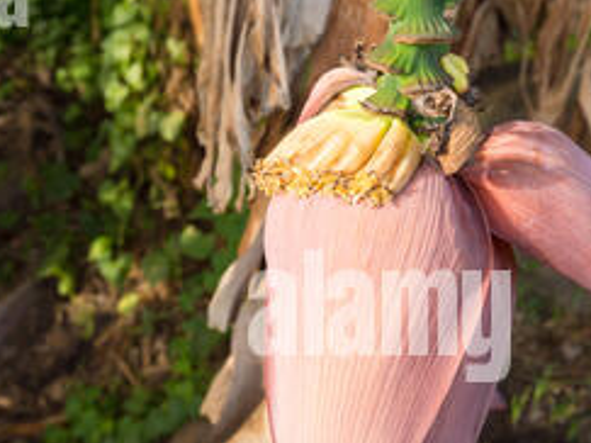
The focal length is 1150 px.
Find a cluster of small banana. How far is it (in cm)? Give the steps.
Pixel: (344, 154)
Edges: (254, 171), (421, 142)
Size in the image = sqrt((421 - 254)**2 + (171 - 142)**2) = 169 px
True size ~ 8.5 cm
Depth = focal length * true size / size in the image = 1150 * 8.5 / 169 = 57.8 cm
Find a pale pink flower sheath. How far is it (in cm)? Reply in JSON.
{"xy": [426, 405], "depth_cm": 59.6}
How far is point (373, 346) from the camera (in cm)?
57.1
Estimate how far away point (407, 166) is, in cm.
57.8
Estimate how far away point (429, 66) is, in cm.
55.4
